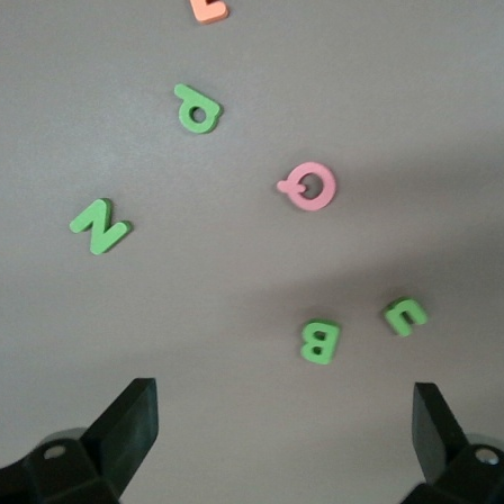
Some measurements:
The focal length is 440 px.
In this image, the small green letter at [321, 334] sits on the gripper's right.
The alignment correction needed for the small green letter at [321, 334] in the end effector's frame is 16 mm right and 24 mm down.
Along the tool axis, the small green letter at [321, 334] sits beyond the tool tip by 161 mm.
